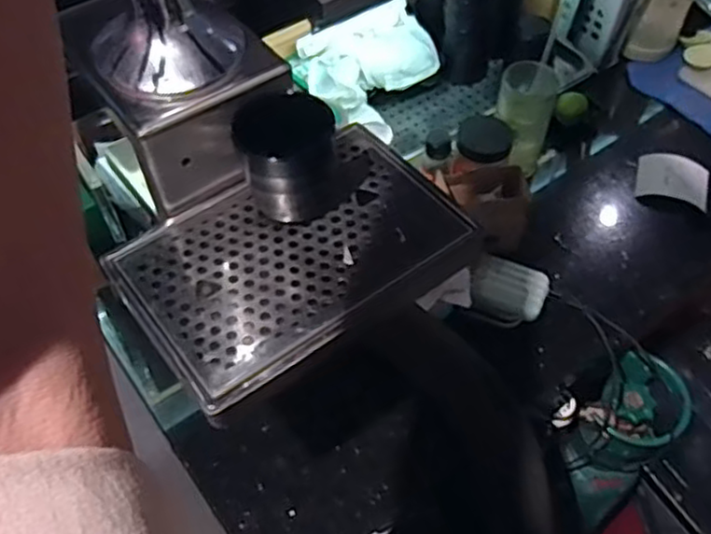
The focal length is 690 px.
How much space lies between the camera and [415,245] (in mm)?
528

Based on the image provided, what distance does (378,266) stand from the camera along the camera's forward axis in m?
0.519

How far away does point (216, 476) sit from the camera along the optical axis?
0.683 m

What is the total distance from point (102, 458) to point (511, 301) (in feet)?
2.252

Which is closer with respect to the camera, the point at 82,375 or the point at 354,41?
the point at 82,375

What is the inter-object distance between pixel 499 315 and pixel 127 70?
46.3 centimetres

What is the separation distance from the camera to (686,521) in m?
0.987

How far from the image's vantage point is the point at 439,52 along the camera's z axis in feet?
3.240

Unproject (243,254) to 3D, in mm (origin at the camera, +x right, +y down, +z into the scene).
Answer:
(-87, -10, 531)

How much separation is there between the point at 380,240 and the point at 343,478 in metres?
0.275

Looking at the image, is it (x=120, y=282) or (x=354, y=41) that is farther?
(x=354, y=41)

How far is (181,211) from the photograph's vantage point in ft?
1.822

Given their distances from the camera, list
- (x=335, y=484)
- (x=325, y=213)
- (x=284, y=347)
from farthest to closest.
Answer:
1. (x=335, y=484)
2. (x=325, y=213)
3. (x=284, y=347)

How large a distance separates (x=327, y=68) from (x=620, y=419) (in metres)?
0.608

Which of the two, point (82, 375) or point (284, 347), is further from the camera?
point (284, 347)

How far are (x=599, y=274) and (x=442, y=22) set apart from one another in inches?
16.47

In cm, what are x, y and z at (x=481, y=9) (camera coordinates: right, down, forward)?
(17.2, -35.0, 94.0)

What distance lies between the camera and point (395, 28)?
96.2 cm

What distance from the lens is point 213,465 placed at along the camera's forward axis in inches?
27.11

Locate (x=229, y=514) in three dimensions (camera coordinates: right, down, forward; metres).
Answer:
(-0.122, 0.239, 0.664)

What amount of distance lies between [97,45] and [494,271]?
478 mm

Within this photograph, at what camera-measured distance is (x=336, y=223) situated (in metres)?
0.546

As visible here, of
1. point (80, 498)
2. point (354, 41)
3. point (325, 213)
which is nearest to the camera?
point (80, 498)
